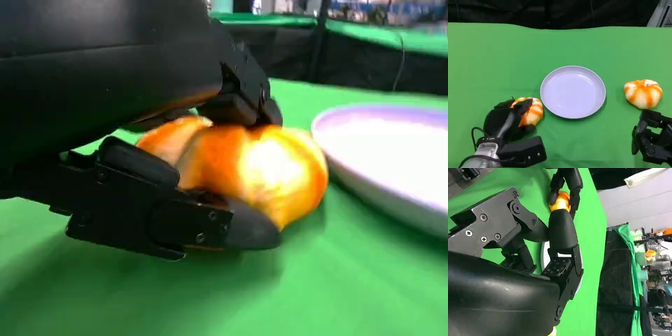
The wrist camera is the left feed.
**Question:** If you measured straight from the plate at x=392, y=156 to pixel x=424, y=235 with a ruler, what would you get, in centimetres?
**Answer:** Just about 10.0 cm.

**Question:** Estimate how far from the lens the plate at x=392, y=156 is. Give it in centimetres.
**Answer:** About 22.8 cm.

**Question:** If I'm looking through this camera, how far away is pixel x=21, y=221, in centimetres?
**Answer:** Close to 14.8 cm.

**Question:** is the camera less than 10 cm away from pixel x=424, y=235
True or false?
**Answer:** false

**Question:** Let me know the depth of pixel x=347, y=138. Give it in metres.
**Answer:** Around 0.248 m.

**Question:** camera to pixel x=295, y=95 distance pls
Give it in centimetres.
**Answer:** Close to 42.1 cm.

